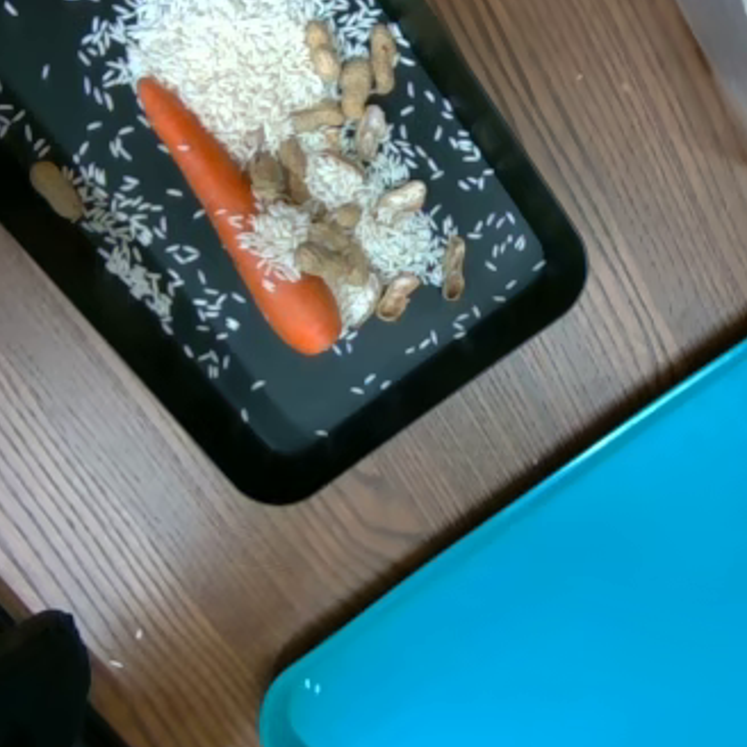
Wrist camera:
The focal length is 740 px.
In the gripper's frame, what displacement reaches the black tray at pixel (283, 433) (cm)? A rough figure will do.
8 centimetres left, then 11 centimetres down, then 25 centimetres forward
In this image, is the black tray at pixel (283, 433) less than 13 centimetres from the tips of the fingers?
no
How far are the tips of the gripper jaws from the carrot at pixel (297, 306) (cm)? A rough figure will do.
~25 centimetres
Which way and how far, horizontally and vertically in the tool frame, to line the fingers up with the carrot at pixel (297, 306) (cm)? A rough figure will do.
6 centimetres left, then 4 centimetres down
